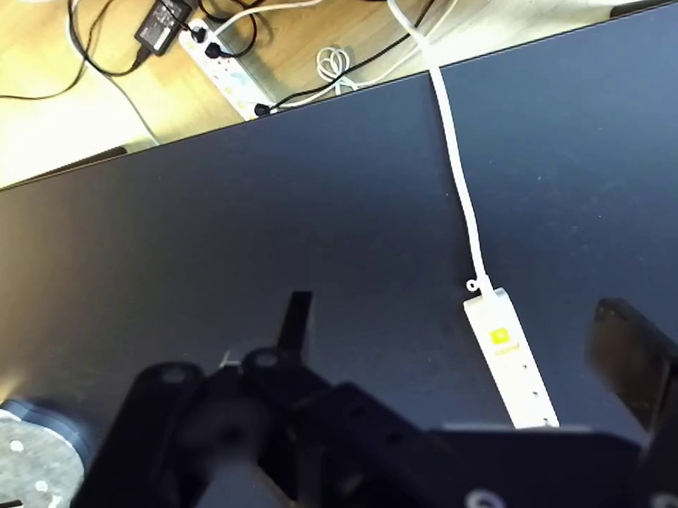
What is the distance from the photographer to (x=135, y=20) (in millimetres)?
1372

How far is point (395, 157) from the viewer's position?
547 millimetres

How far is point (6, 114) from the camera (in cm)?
150.1

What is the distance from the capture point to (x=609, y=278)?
583 millimetres

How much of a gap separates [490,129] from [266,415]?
1.583 ft

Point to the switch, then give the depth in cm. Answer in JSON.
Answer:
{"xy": [500, 336], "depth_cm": 57.4}

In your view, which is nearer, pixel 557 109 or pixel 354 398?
pixel 354 398

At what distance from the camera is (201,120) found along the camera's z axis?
1.46 m

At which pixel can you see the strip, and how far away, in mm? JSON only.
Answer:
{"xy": [517, 381], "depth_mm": 601}

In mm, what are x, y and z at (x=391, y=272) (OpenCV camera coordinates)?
(61, 21, 596)

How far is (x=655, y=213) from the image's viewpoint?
551mm

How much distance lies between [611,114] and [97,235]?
570 mm

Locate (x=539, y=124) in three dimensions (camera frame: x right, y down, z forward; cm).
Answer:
(20.6, -13.3, 52.5)

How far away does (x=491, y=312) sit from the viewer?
568mm

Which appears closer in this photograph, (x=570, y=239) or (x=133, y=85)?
(x=570, y=239)

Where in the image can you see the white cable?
(451, 147)

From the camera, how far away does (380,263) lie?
59.2 cm

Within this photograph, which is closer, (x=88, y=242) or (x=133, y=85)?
(x=88, y=242)

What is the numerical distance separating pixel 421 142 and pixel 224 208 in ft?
0.74

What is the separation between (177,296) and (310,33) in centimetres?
92.1
